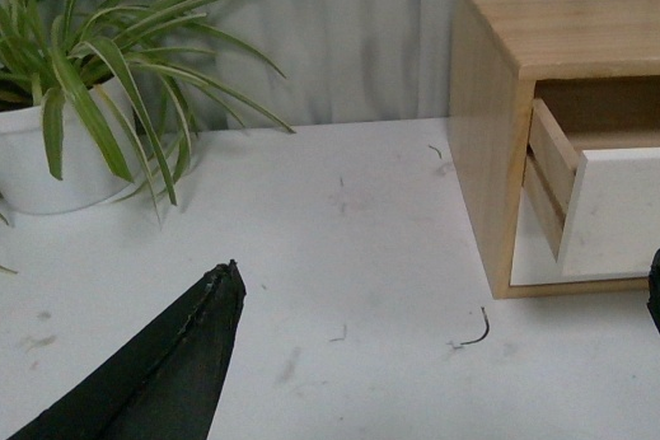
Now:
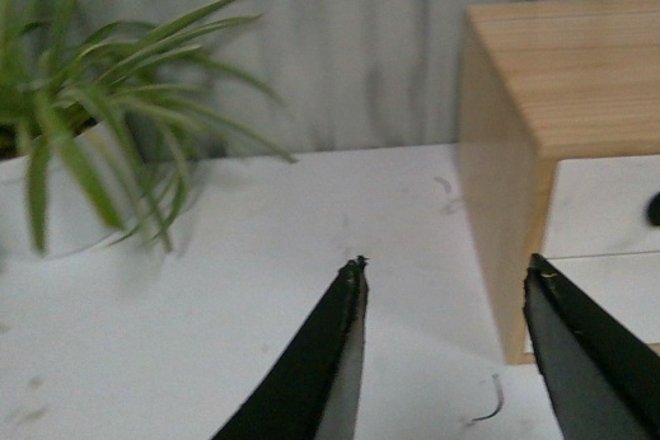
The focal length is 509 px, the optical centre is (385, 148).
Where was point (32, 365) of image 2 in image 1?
[42, 301]
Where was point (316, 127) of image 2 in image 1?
[313, 100]
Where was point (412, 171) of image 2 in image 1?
[406, 140]
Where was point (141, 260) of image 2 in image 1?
[146, 214]
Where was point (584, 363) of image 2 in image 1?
on the gripper
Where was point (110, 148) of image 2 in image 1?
[119, 106]
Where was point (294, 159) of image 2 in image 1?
[293, 131]
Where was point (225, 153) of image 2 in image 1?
[226, 125]
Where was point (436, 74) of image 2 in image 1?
[429, 47]
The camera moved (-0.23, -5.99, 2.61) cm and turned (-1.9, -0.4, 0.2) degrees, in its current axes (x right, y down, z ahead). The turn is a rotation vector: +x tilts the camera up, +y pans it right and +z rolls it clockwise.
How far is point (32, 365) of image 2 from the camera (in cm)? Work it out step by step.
In image 1: (42, 301)
Lens distortion: small
Corrected for the turn = (42, 301) rotated by (1.9, 0.4, -0.2) degrees = (51, 283)
Shift in y = 283 - 365 = -82 px
Pixels from centre = 283 - 148 = 135 px
Depth = (focal length * move down - pixels from centre * move ahead) / shift = (509 * (-5.99) - 135 * 2.61) / (-82) = (-3048.91 - 352.35) / (-82) = -3401.26 / (-82) = 41.5 cm
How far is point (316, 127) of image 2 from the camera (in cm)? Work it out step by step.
In image 1: (313, 100)
Lens distortion: small
Corrected for the turn = (313, 100) rotated by (1.9, 0.4, -0.2) degrees = (316, 83)
Shift in y = 83 - 127 = -44 px
Pixels from centre = 83 - 148 = -65 px
Depth = (focal length * move down - pixels from centre * move ahead) / shift = (509 * (-5.99) - (-65) * 2.61) / (-44) = (-3048.91 - (-169.65)) / (-44) = -2879.26 / (-44) = 65.4 cm
